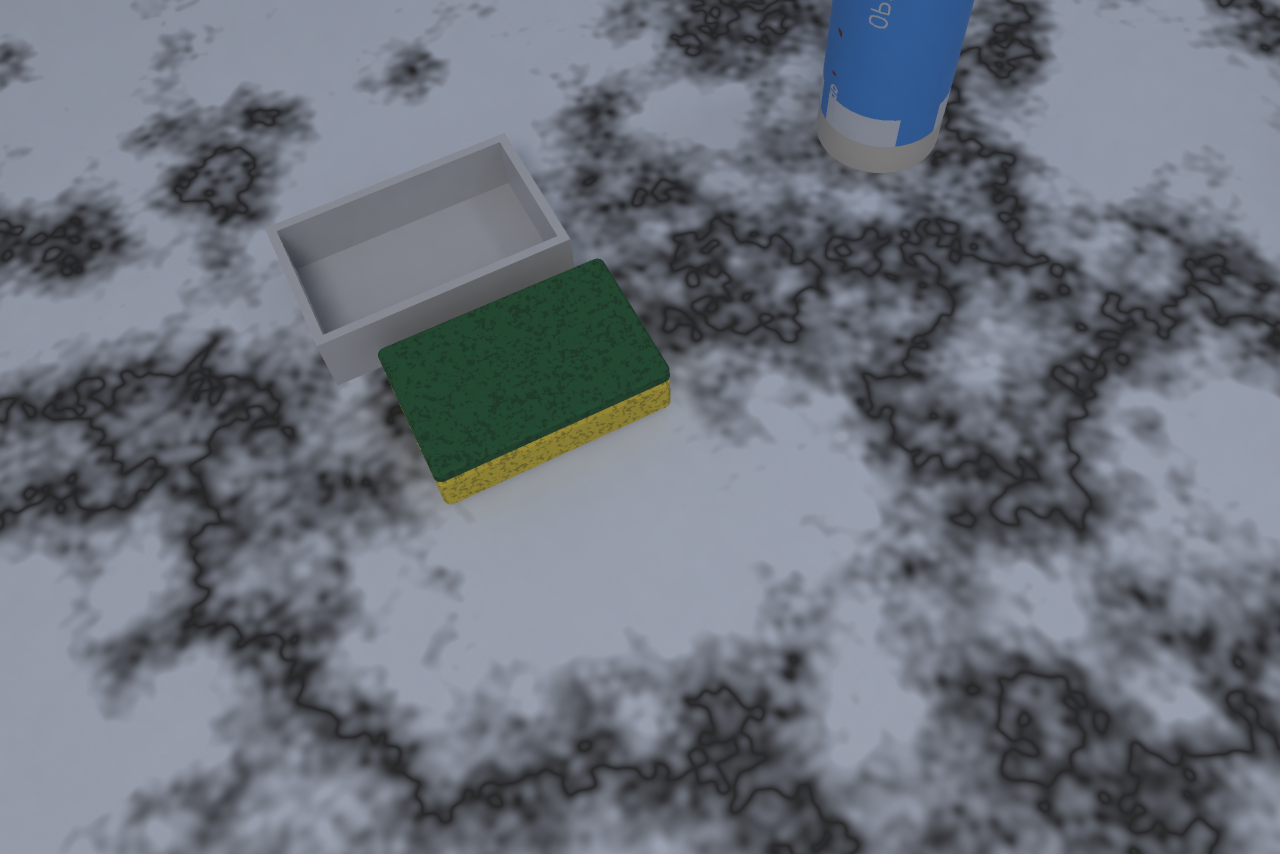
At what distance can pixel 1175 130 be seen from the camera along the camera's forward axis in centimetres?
45.9

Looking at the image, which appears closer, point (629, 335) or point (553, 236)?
point (629, 335)

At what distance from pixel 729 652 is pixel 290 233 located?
0.228 meters

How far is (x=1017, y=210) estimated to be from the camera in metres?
0.442

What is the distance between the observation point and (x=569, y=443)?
0.389m

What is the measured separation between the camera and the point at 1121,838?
324 millimetres

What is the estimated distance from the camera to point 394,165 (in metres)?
0.467

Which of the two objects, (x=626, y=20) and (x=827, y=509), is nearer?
(x=827, y=509)

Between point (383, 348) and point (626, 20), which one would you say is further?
point (626, 20)

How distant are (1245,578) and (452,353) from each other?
0.905 feet

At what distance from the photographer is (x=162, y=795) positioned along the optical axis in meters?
0.342

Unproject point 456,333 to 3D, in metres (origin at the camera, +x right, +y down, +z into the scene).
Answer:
(-0.065, -0.033, 0.394)

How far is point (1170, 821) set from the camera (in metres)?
0.326

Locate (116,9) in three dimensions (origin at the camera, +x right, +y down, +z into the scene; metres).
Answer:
(-0.248, -0.198, 0.524)

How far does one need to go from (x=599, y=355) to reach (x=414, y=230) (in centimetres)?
11.1

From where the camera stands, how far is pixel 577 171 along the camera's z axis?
18.17 inches

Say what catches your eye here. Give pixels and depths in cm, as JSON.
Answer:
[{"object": "tray", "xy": [418, 252], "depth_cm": 44.0}]

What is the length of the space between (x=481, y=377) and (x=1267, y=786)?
277 mm
